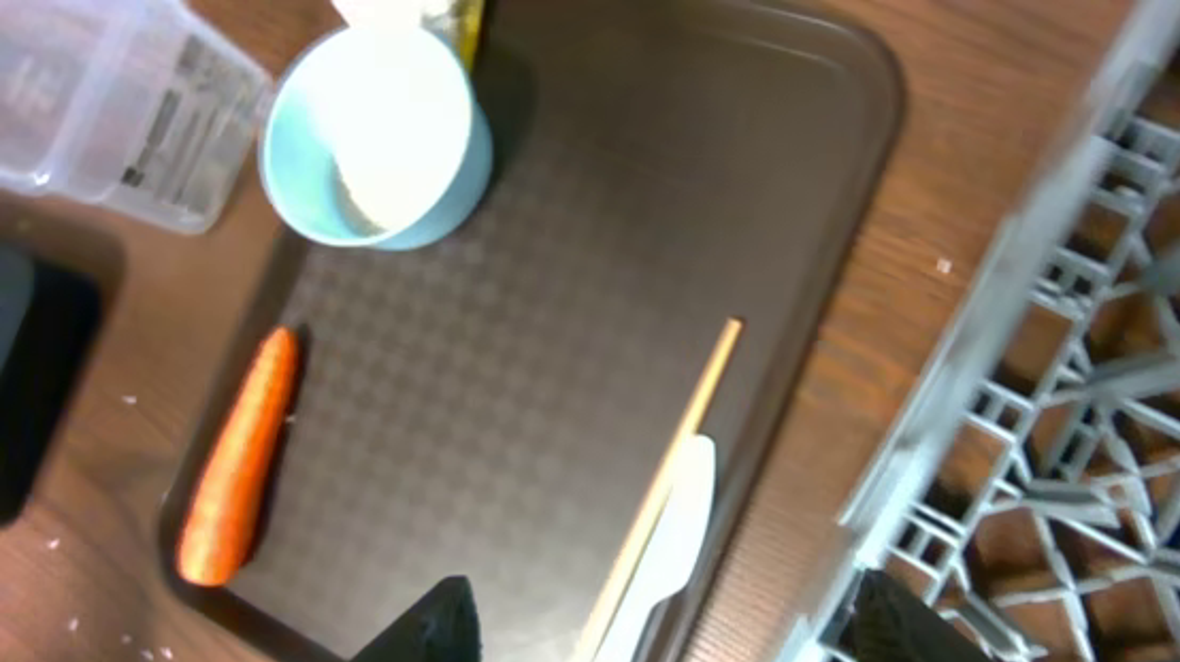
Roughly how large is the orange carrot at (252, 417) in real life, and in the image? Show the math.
Real span ≈ 13.9 cm
Edge pixels: (203, 583), (279, 328)
Span in pixels = √((279 - 203)² + (583 - 328)²) = 266 px
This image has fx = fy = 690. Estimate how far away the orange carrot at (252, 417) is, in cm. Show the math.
Depth = focal length · real span / span in pixels = 690 · 13.9 / 266 = 36.1 cm
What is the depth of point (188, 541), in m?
0.357
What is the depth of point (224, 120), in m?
0.395
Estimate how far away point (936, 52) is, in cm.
33.9
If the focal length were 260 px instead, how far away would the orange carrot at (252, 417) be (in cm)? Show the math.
Depth = focal length · real span / span in pixels = 260 · 13.9 / 266 = 13.6 cm
